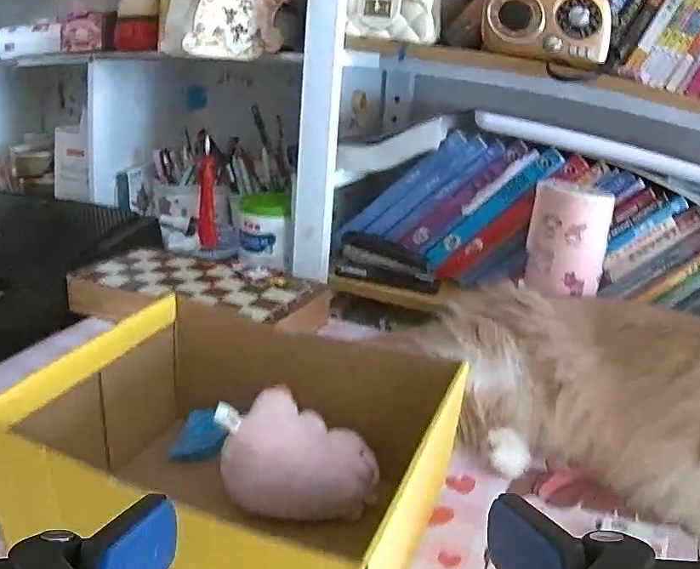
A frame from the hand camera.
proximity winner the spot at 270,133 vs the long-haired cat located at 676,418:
the long-haired cat located at 676,418
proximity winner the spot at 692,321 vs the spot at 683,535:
the spot at 683,535
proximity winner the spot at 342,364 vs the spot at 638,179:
the spot at 342,364
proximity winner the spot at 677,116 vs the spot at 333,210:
the spot at 677,116
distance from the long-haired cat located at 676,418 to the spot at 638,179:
0.310 m
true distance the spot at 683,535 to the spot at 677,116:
0.453 m
